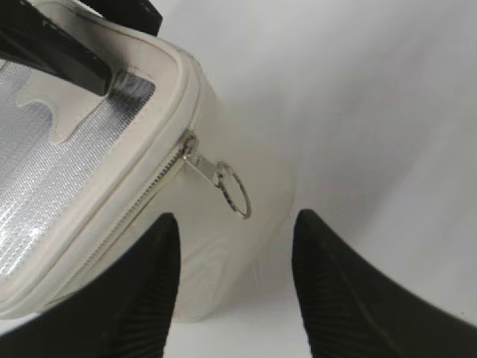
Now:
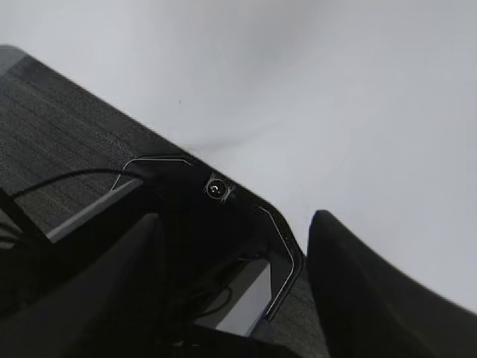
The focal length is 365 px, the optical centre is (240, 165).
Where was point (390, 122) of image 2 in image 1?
out of view
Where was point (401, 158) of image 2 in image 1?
out of view
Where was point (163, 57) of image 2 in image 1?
out of view
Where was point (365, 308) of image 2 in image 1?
on the gripper
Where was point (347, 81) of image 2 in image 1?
out of view
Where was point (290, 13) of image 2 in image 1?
out of view
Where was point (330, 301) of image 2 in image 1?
on the gripper
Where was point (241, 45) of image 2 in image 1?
out of view
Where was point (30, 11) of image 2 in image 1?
out of view
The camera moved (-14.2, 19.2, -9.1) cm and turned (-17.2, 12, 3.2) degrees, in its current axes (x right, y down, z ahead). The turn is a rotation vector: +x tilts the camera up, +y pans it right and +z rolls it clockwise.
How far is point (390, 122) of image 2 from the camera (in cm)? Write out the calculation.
Match in image 1: out of view, so can't triangulate
Estimated depth ≈ 26.1 cm
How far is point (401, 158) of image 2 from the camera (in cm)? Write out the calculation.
Match in image 1: out of view, so can't triangulate
Estimated depth ≈ 25.9 cm
